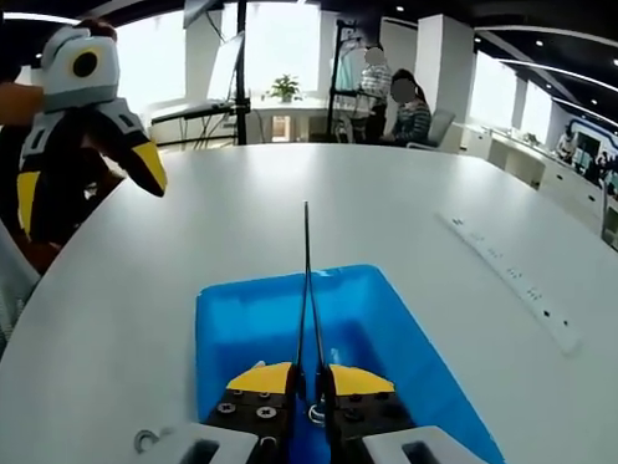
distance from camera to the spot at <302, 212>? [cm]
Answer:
35.8 cm, roughly.
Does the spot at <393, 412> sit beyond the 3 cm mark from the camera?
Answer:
yes
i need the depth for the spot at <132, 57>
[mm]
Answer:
2816 mm.
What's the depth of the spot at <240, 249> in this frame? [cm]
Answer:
Looks like 27.7 cm.
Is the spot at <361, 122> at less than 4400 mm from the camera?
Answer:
yes
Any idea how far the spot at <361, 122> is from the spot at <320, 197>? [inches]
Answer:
That's roughly 82.3 in.
